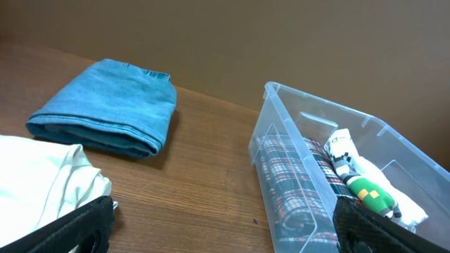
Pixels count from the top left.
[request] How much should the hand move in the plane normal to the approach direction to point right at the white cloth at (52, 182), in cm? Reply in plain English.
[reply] To center the white cloth at (52, 182) on the tool axis, the gripper moves 16.6cm to the left and 7.0cm down.
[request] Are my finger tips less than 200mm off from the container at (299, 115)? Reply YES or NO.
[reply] NO
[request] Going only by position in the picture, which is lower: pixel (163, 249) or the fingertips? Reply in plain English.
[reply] In the picture, pixel (163, 249) appears lower than the fingertips.
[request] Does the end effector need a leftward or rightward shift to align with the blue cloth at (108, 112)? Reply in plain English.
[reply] To center on the blue cloth at (108, 112), the arm must translate left.
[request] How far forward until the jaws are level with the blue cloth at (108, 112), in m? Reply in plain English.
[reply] Measured along the approach axis, the fingertips are short of the blue cloth at (108, 112) by 0.233m.
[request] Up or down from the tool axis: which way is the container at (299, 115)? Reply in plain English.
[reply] To aim directly at the container at (299, 115), the end effector must shift, in its own frame, down.
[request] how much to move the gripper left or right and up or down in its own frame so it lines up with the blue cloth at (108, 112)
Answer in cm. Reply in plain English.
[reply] To line the gripper up with the blue cloth at (108, 112) in its own frame, it should move 17.1cm to the left and 5.4cm down.
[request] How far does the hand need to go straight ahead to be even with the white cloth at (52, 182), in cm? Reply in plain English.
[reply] The along-axis distance from the fingertips to the white cloth at (52, 182) works out to 9.9cm.
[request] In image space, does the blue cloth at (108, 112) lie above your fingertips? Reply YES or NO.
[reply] YES.
